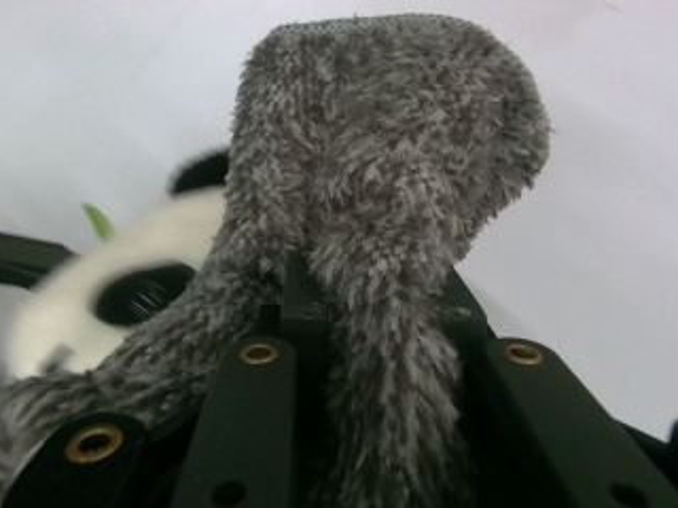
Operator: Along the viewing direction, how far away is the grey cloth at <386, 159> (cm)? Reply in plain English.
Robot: The distance between the lens and the grey cloth at <386, 159> is 8.9 cm.
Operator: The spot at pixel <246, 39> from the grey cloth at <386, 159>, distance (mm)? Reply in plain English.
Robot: Straight-line distance, the spot at pixel <246, 39> to the grey cloth at <386, 159>: 198 mm.
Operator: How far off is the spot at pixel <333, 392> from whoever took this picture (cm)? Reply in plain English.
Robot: The z-distance from the camera to the spot at pixel <333, 392> is 7.7 cm.
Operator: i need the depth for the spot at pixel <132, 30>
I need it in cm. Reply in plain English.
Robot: Measured from the camera, the spot at pixel <132, 30> is 26.5 cm away.
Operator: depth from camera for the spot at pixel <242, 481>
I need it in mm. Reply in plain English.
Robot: The spot at pixel <242, 481> appears at a camera distance of 48 mm.
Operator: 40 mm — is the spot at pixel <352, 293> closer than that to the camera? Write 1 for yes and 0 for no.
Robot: 0
